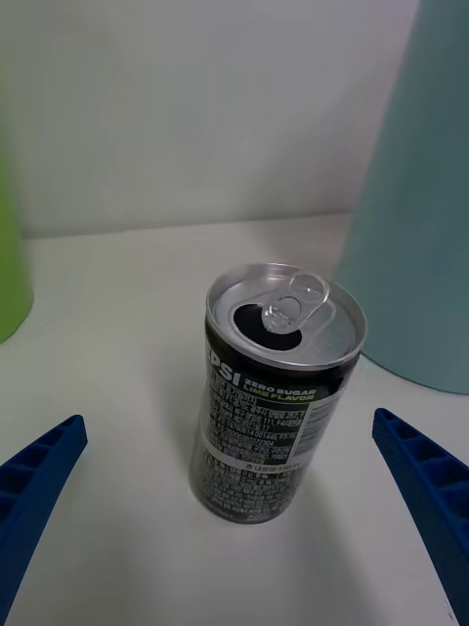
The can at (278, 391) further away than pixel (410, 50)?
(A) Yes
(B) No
(B)
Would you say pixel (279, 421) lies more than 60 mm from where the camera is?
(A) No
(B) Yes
(B)
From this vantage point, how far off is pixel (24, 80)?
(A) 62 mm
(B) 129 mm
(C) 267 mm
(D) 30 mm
(C)
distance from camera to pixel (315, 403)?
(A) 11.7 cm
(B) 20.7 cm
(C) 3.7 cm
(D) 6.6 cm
(A)
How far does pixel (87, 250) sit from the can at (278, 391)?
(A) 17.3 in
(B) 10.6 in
(B)
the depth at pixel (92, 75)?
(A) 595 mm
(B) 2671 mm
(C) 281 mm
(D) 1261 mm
(C)
